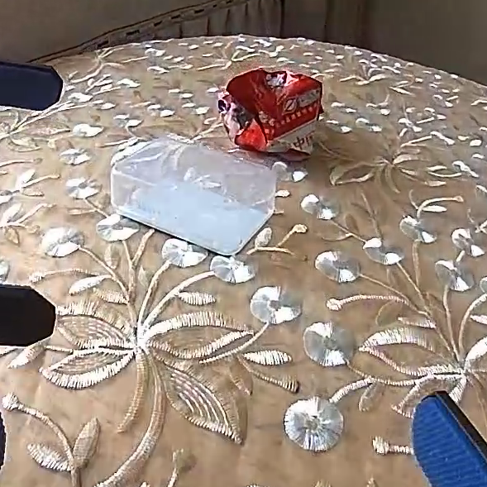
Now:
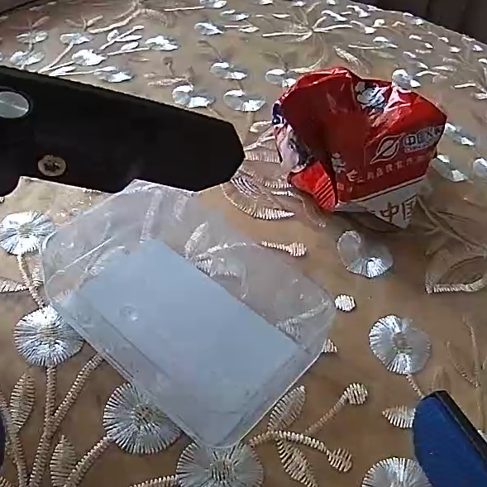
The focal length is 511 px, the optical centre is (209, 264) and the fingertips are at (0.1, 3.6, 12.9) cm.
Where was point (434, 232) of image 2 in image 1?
[331, 157]
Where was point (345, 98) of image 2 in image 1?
[261, 83]
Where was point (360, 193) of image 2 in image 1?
[279, 133]
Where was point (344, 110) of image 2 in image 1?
[262, 90]
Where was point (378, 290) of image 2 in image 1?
[301, 186]
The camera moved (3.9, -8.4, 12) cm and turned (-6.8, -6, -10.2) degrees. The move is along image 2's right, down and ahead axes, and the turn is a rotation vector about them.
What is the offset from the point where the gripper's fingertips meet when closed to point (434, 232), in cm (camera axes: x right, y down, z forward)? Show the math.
Match in image 1: (331, 157)
Lens distortion: noticeable, but triangulation still works here
Without the rotation = (331, 157) rotated by (6.8, 6, 10.2) degrees = (418, 117)
Parallax in y = 117 - 232 = -115 px
Pixels from centre = 117 - 264 = -147 px
Depth = (focal length · move down - pixels from centre · move ahead) / parallax = (511 · (-8.4) - (-147) · 12) / (-115) = (-4292.4 - (-1764)) / (-115) = -2528.4 / (-115) = 22.0 cm
Right of the camera ≈ 10.5 cm
Down from the camera ≈ -1.5 cm
Offset = (right, down, depth) - fingertips = (10.5, -1.5, 22.0) - (0.1, 3.6, 12.9) = (10.4, -5.1, 9.1) cm
Between the fingers? no
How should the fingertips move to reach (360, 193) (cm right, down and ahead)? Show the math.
Match in image 1: (279, 133)
Lens distortion: small
Without the rotation = (279, 133) rotated by (6.8, 6, 10.2) degrees = (367, 83)
Parallax in y = 83 - 193 = -110 px
Pixels from centre = 83 - 264 = -181 px
Depth = (focal length · move down - pixels from centre · move ahead) / parallax = (511 · (-8.4) - (-181) · 12) / (-110) = (-4292.4 - (-2172)) / (-110) = -2120.4 / (-110) = 19.3 cm
Right of the camera ≈ 6.0 cm
Down from the camera ≈ -2.8 cm
Offset = (right, down, depth) - fingertips = (6.0, -2.8, 19.3) - (0.1, 3.6, 12.9) = (5.9, -6.4, 6.4) cm
Between the fingers? no
